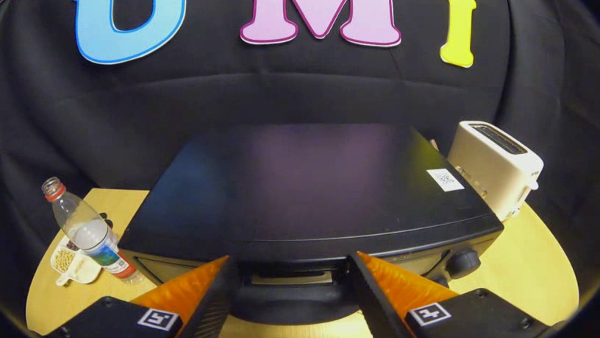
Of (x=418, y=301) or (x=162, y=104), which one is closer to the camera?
(x=418, y=301)

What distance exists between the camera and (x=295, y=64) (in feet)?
1.445

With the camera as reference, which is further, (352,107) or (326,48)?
(352,107)

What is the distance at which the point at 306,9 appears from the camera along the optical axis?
1.188 feet

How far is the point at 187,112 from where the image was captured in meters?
0.476

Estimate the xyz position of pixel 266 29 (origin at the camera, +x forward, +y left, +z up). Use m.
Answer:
(0.385, 0.065, 0.311)

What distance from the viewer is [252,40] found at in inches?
15.46

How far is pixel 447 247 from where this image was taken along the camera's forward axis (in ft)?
0.467

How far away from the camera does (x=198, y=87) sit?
0.443 metres

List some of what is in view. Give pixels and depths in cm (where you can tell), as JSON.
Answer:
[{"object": "white pop-up toaster", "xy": [495, 165], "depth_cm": 34.3}, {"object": "black knob", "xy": [463, 262], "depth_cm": 14.8}, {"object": "door handle", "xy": [293, 303]}, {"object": "plastic water bottle", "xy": [88, 231]}, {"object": "black toaster oven", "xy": [303, 188]}]

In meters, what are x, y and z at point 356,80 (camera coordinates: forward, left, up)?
(0.477, -0.125, 0.221)

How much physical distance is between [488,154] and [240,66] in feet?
1.791

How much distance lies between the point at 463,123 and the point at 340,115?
30.4cm

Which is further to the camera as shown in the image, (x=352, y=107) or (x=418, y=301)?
(x=352, y=107)

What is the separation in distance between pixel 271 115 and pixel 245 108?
6.2cm

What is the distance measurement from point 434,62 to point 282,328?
689 millimetres

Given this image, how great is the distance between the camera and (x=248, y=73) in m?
0.440

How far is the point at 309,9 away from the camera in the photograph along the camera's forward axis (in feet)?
1.192
